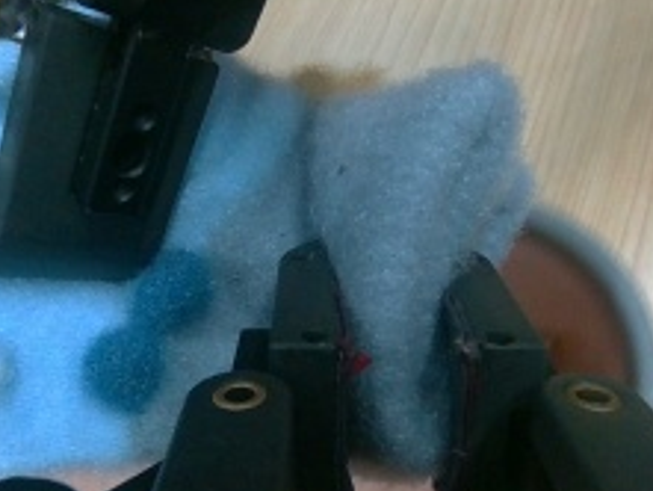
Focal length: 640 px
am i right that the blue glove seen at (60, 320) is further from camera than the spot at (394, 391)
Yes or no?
yes
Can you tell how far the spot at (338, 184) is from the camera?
10.1 centimeters
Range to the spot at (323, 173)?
10.4 centimeters
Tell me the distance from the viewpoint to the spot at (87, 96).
10.7 centimeters
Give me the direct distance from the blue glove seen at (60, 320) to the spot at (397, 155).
7.1 centimeters
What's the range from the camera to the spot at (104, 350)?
11.6 centimeters
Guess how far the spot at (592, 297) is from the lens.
14.0 centimeters
